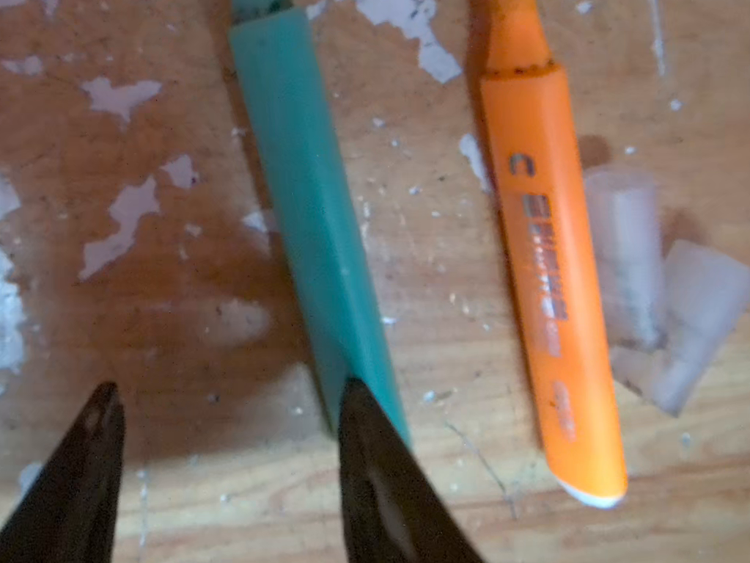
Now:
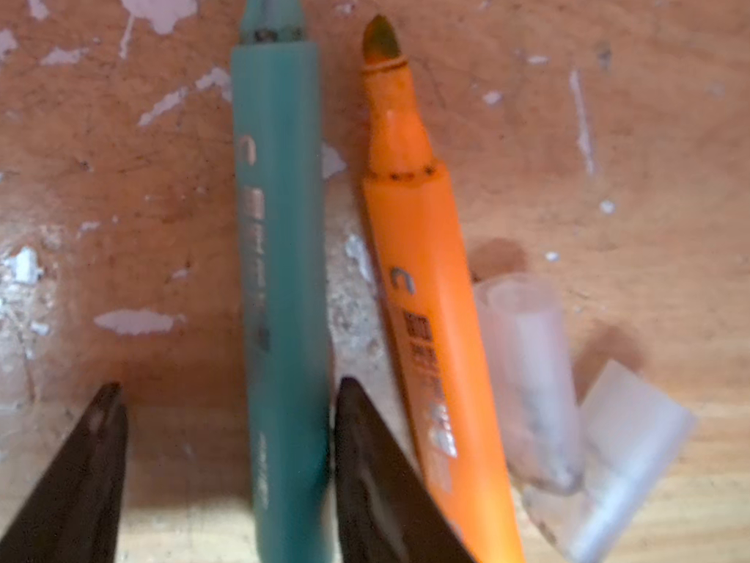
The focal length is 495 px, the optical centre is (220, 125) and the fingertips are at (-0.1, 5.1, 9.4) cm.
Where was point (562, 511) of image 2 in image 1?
[646, 367]
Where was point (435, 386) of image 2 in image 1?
[552, 258]
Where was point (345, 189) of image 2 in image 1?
[461, 92]
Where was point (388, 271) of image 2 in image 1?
[506, 161]
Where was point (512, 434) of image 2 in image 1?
[608, 301]
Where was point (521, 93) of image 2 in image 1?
[607, 3]
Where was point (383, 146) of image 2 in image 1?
[506, 44]
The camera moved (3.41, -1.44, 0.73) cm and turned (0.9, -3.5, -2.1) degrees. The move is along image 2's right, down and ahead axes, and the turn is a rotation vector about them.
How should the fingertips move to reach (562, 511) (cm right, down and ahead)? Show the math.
In image 1: (646, 367)
Lens distortion: small
With the camera's turn undone = (646, 367) rotated by (-0.9, 3.5, 2.1) degrees = (695, 408)
Parallax in x = 695 - 562 = 133 px
Pixels from centre = 695 - 220 = 475 px
Depth = (focal length * move right - pixels from centre * move ahead) / parallax = (495 * 3.41 - 475 * 0.73) / 133 = (1687.95 - 346.75) / 133 = 1341.2 / 133 = 10.1 cm
Right of the camera ~ 7.0 cm
Down from the camera ~ 7.4 cm
Offset = (right, down, depth) - fingertips = (7.0, 7.4, 10.1) - (-0.1, 5.1, 9.4) = (7.1, 2.3, 0.7) cm
Between the fingers? no
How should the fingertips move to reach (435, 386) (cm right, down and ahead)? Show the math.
In image 1: (552, 258)
Lens distortion: small
With the camera's turn undone = (552, 258) rotated by (-0.9, 3.5, 2.1) degrees = (594, 286)
Parallax in x = 594 - 435 = 159 px
Pixels from centre = 594 - 220 = 374 px
Depth = (focal length * move right - pixels from centre * move ahead) / parallax = (495 * 3.41 - 374 * 0.73) / 159 = (1687.95 - 273.02) / 159 = 1414.93 / 159 = 8.9 cm
Right of the camera ~ 3.9 cm
Down from the camera ~ 4.4 cm
Offset = (right, down, depth) - fingertips = (3.9, 4.4, 8.9) - (-0.1, 5.1, 9.4) = (4.0, -0.7, -0.5) cm
Between the fingers? maybe
